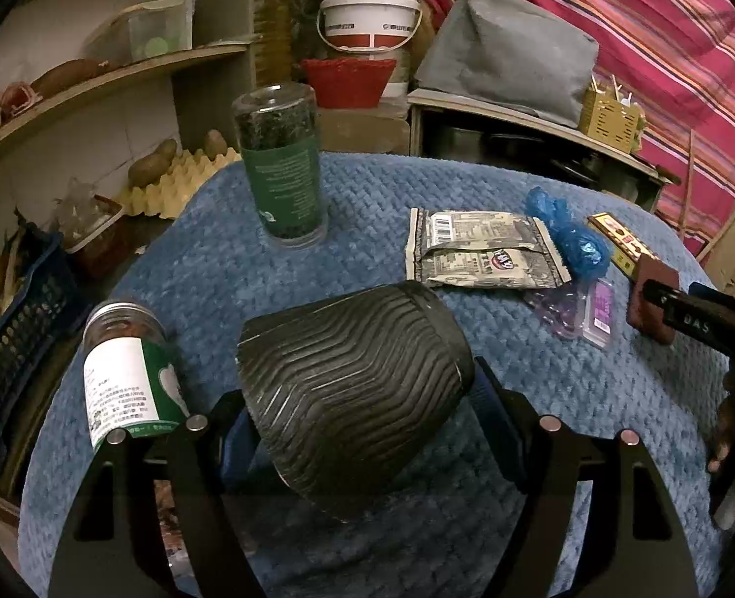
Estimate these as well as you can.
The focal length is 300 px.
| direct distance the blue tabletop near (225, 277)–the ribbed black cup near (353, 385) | 17.4 cm |
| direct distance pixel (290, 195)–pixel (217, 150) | 53.7 cm |
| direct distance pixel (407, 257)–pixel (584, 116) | 75.2 cm |
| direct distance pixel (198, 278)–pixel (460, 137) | 74.1 cm |
